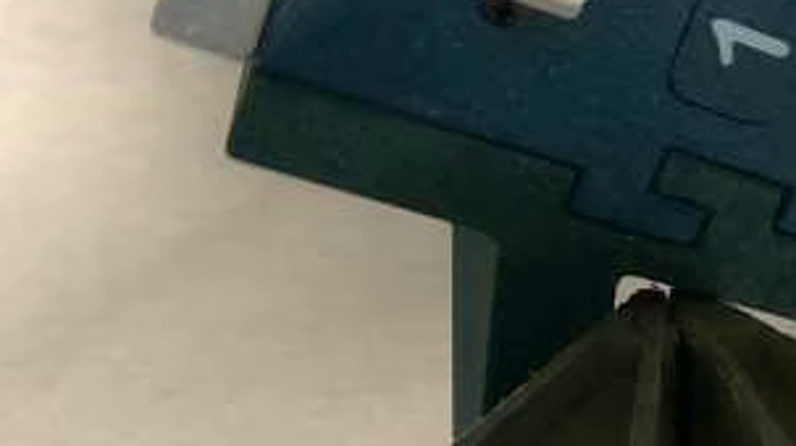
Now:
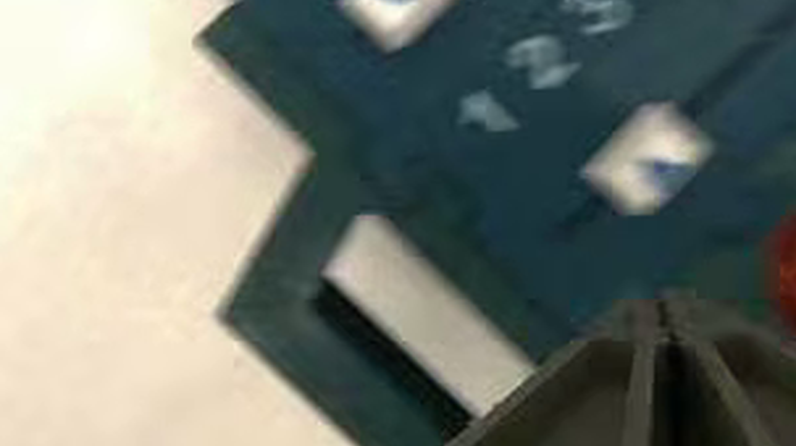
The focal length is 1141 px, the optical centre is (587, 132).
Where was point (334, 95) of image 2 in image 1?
moved
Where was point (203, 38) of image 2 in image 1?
moved
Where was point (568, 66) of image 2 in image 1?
moved
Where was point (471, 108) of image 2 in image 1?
moved
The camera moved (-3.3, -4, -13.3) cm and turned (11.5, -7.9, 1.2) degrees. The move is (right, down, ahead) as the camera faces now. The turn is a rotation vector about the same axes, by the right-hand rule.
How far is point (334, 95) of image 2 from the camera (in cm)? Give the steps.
Match in image 1: it moved, so can't triangulate
Depth ≈ 21.7 cm
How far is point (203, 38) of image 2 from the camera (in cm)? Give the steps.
Match in image 1: it moved, so can't triangulate
Depth ≈ 21.5 cm
